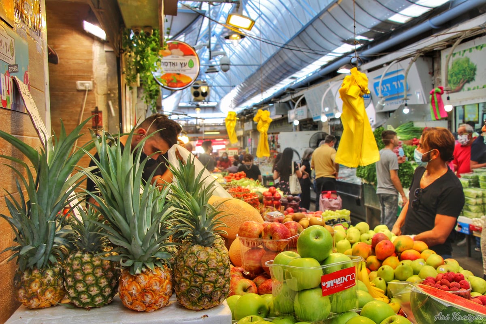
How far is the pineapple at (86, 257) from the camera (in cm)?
135.0
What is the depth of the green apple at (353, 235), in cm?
334.1
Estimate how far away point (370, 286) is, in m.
2.359
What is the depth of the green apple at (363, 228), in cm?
351.8
